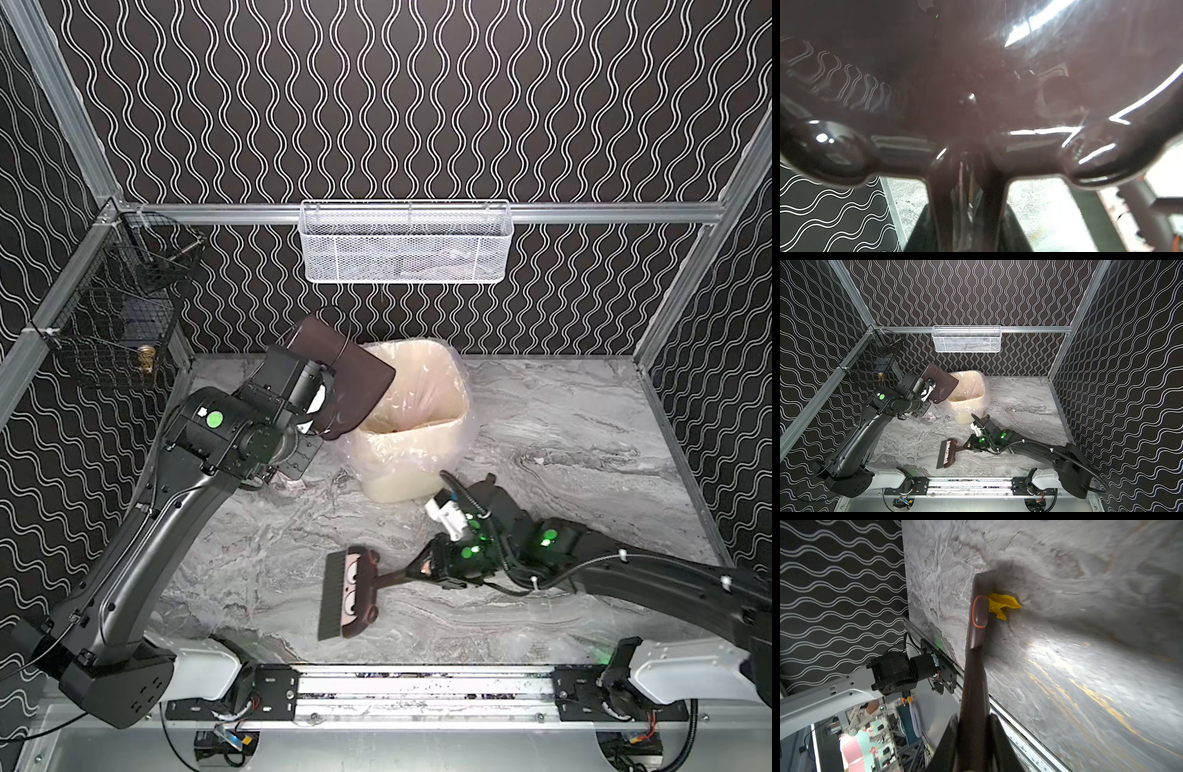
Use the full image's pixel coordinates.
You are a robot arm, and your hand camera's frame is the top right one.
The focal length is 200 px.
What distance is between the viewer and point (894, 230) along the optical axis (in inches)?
20.73

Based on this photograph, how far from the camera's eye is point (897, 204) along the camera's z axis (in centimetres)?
47.9

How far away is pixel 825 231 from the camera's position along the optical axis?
390mm

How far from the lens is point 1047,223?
0.38m

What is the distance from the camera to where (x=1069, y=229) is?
1.226 ft

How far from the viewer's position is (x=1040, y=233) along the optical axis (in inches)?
15.31

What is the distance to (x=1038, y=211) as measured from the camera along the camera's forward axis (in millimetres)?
388

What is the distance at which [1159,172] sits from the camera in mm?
333

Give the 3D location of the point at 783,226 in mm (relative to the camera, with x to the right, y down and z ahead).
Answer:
(-332, 156, 336)

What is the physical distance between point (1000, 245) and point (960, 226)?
0.049 feet

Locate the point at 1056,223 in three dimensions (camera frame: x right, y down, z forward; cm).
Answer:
(13.0, 15.7, 38.0)
